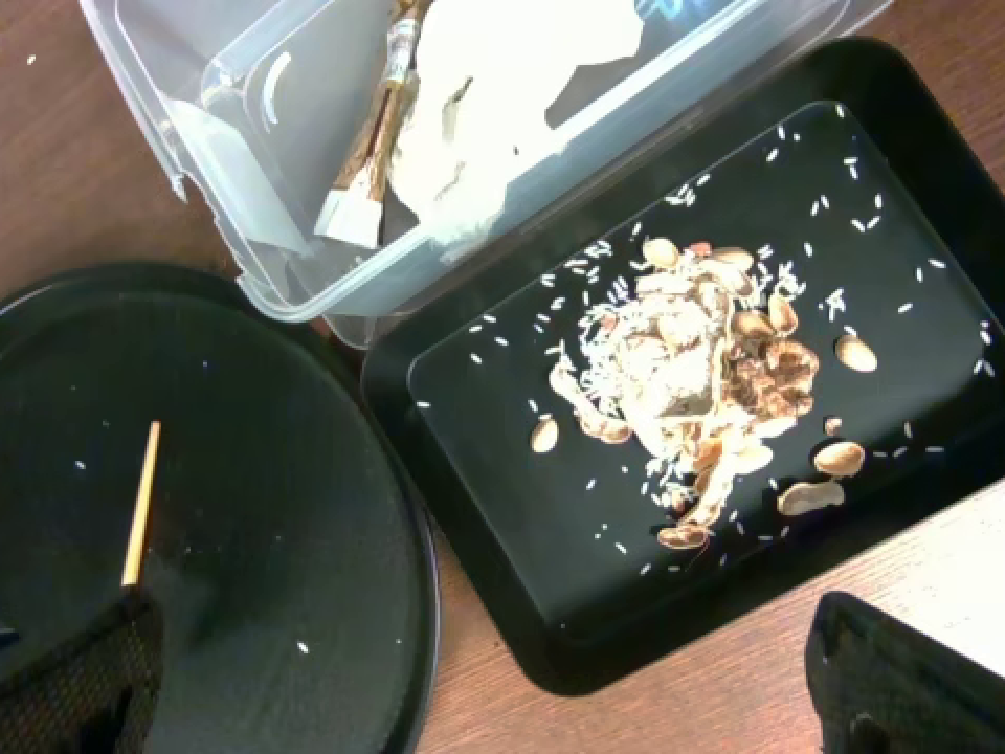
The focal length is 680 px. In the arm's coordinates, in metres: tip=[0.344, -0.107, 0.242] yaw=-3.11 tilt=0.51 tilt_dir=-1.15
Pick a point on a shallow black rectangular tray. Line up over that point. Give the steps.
Shallow black rectangular tray: at (601, 600)
Spot straight below the gripper: (586, 466)
Gap right in the picture ~ 0.008 m
Gap up in the picture ~ -0.065 m
Picture right, in the arm's axes = (cos(yaw), sin(yaw)) = (cos(-3.11), sin(-3.11)) = (-1.000, -0.032)
Picture up, in the arm's axes = (-sin(yaw), cos(yaw)) = (0.032, -1.000)
Move = gap right * picture right + gap up * picture up = 0.008 * (-1.000, -0.032) + (-0.065) * (0.032, -1.000) = (-0.010, 0.065) m
Goal = tip + move = (0.344, -0.107) + (-0.010, 0.065) = (0.334, -0.042) m
Length of the move = sqrt((-0.010)**2 + 0.065**2) = 0.066 m
Lined up before moving (within 0.02 m)? 0.066 >= 0.02, so no
